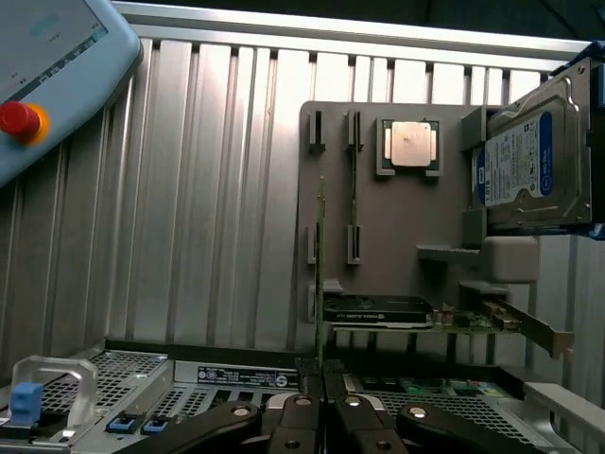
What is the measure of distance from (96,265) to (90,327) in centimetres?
6.1

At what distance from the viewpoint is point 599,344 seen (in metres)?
0.373

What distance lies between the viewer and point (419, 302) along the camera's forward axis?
1.030ft

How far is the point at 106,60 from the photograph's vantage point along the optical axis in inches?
12.94

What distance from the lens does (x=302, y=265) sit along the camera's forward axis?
361 millimetres

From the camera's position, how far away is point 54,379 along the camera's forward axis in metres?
0.280

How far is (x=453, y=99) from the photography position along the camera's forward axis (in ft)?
1.231

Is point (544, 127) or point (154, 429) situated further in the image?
point (544, 127)

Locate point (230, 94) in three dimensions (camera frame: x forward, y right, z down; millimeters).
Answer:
(374, -72, -138)

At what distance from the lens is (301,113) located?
14.43 inches

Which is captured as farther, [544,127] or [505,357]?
[505,357]

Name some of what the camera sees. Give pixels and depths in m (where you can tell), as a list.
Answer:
- graphics card (378, 308): 0.294 m
- ram (320, 274)

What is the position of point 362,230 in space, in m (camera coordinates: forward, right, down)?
(0.359, 0.058, -0.001)

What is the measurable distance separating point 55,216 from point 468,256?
1.228 feet

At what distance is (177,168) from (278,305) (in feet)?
0.552

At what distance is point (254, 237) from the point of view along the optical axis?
0.367 meters

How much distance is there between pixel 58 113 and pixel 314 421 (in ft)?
1.150

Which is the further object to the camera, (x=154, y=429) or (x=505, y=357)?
(x=505, y=357)
